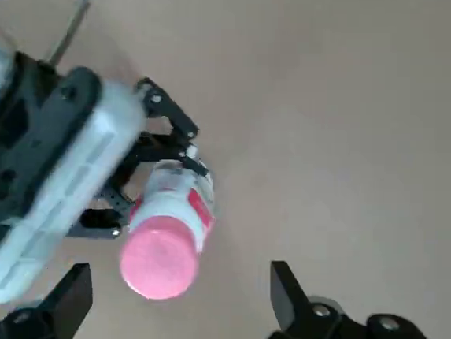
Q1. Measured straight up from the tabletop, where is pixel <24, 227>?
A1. 22.6 centimeters.

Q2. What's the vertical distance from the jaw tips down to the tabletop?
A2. 19.9 centimeters.

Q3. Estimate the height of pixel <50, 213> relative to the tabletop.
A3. 22.4 centimeters.

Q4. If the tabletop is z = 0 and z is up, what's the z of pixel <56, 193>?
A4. 22.6 centimeters.

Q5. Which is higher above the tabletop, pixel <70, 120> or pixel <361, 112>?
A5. Pixel <70, 120>.

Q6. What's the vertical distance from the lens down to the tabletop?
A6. 34.7 centimeters.

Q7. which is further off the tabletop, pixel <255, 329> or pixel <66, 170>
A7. Pixel <66, 170>.

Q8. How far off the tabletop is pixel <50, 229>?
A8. 22.0 centimeters.

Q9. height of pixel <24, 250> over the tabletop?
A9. 22.2 centimeters.

